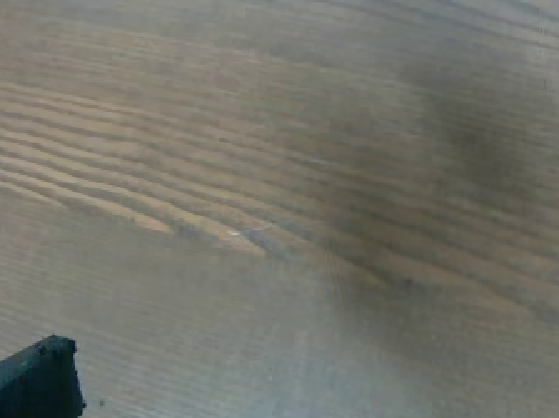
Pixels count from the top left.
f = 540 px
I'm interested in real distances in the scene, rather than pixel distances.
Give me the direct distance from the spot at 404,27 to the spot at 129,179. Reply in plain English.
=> Estimated: 8.6 inches.
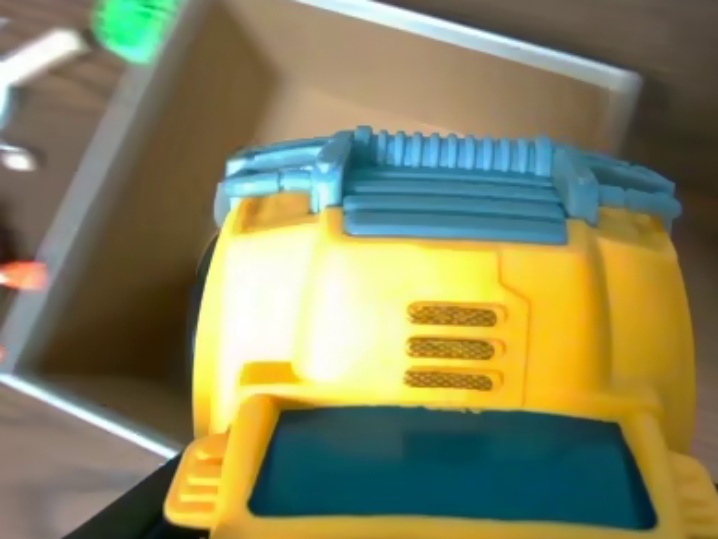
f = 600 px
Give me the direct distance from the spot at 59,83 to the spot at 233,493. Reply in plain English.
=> Estimated: 15.2 inches.
